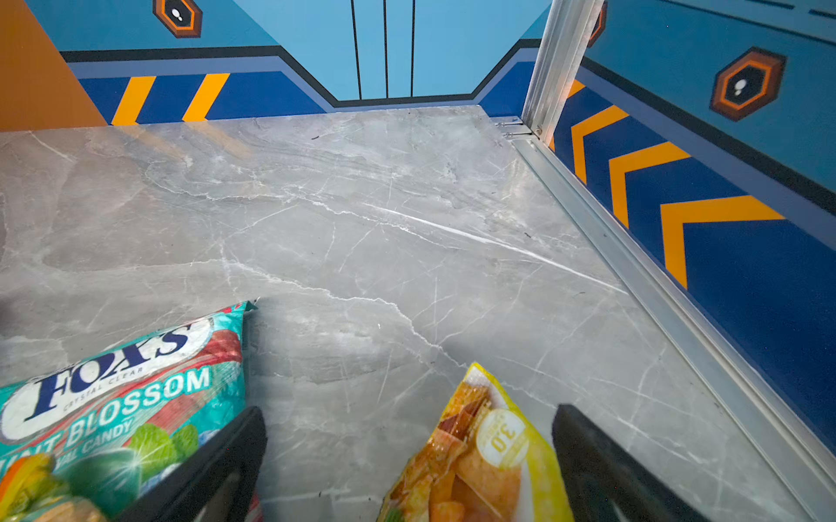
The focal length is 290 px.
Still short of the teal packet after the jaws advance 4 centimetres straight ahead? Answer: no
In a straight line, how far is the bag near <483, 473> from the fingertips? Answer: ~4.3 centimetres
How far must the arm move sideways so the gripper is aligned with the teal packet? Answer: left by 12.7 centimetres
